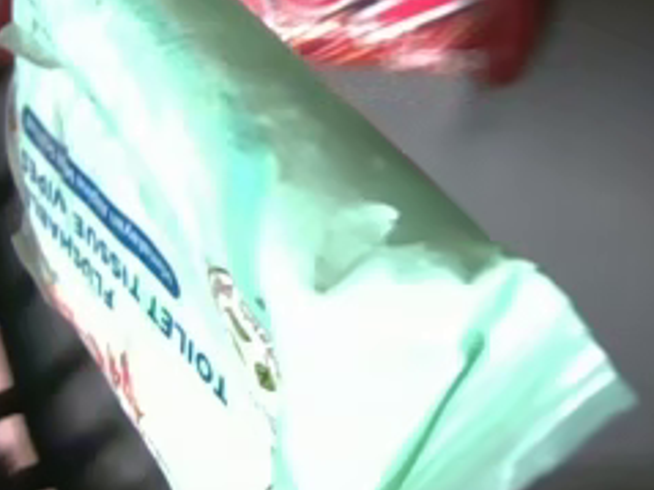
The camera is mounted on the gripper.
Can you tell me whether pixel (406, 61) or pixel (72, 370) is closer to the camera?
Pixel (406, 61).
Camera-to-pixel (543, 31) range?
9.8 inches.
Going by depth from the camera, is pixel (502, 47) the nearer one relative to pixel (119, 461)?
Yes.
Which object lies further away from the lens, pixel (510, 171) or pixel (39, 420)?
Pixel (39, 420).
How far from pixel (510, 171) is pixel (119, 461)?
6.8 inches.
